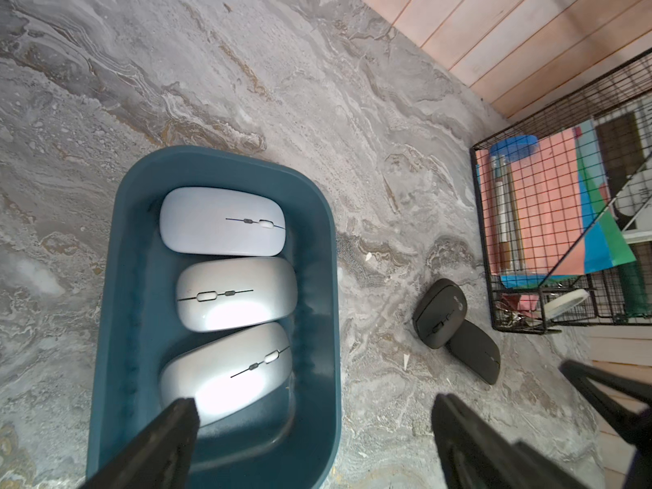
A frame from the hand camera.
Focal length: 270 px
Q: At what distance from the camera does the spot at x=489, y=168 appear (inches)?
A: Approximately 19.2 in
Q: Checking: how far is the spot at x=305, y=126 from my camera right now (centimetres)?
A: Approximately 33.4 cm
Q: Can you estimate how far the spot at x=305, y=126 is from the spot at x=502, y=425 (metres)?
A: Approximately 0.493 m
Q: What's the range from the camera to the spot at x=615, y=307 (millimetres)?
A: Approximately 490 mm
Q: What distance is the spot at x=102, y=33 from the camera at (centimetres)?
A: Approximately 24.0 cm
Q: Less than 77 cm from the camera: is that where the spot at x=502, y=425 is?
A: Yes
